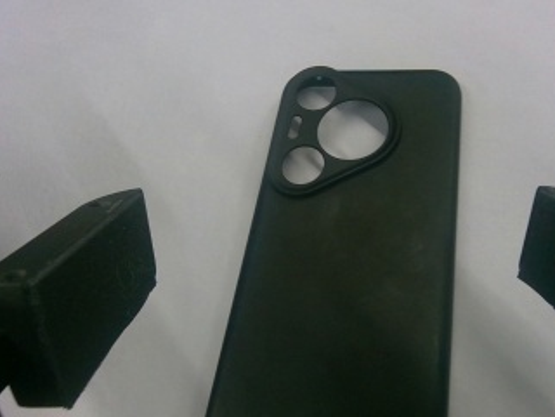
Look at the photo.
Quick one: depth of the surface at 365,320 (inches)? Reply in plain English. From where the picture was taken, the surface at 365,320 is about 4.9 in away.
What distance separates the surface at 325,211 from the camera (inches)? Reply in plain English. Seen from the camera, the surface at 325,211 lies at a depth of 5.6 in.
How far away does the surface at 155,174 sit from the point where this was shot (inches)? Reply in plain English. The distance between the lens and the surface at 155,174 is 7.4 in.
